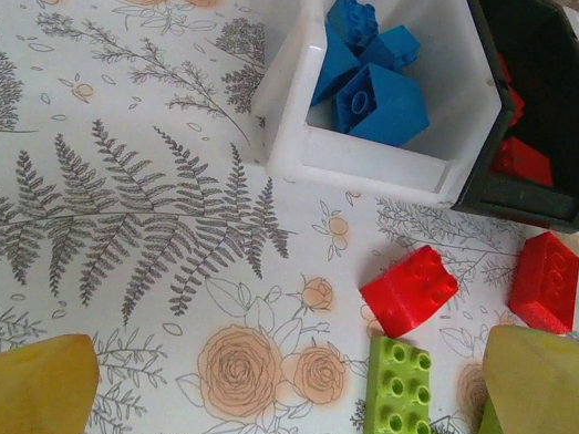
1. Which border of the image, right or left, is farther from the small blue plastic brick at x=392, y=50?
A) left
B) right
A)
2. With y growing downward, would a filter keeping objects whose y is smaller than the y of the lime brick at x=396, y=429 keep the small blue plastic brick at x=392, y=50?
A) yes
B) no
A)
